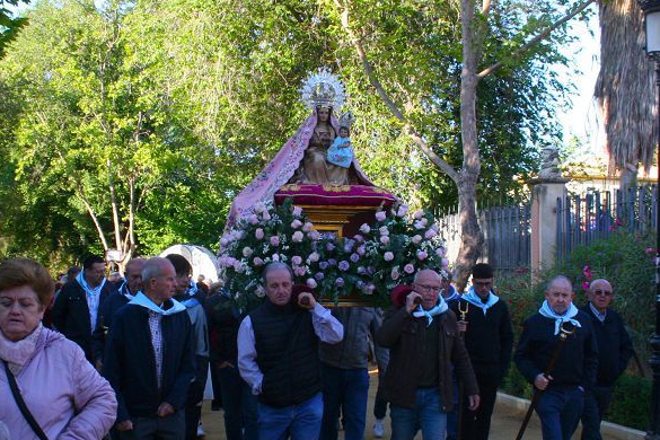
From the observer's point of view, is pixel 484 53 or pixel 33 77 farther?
pixel 33 77

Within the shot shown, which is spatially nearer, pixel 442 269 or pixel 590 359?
pixel 590 359

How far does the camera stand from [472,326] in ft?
32.0

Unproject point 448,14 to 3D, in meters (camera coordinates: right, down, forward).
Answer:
(2.57, -4.48, 22.49)

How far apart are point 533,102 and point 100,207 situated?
20.1 metres

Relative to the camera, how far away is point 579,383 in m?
8.36

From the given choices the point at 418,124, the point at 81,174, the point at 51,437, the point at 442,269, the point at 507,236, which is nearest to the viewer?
the point at 51,437

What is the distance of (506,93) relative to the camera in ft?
90.4

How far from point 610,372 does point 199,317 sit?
384 cm

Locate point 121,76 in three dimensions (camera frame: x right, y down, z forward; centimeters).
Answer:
(-819, -564, 3978)

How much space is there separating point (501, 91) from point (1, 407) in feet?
80.7

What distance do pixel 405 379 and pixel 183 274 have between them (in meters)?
2.59

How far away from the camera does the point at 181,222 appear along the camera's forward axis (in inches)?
1373

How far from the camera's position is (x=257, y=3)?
2449cm

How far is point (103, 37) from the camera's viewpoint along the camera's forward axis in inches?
1644

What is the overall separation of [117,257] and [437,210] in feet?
55.0

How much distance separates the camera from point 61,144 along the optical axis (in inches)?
1548

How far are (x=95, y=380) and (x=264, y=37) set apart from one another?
21323 millimetres

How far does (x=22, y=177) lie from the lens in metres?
39.1

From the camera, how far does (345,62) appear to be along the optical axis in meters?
23.1

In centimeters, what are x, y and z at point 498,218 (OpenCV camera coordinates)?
(321, -3, 1969)

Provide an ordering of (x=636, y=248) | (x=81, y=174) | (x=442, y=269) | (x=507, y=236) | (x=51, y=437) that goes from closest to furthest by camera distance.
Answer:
(x=51, y=437) → (x=442, y=269) → (x=636, y=248) → (x=507, y=236) → (x=81, y=174)

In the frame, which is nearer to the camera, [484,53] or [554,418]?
[554,418]
